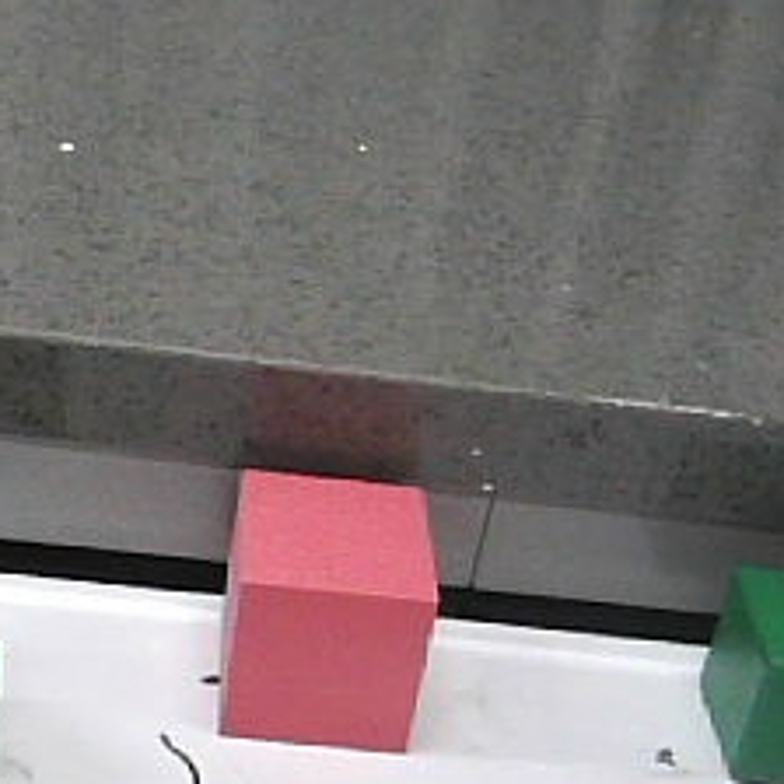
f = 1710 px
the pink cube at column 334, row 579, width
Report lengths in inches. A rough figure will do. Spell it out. two inches
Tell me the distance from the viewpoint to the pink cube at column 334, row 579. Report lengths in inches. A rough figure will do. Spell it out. twenty inches
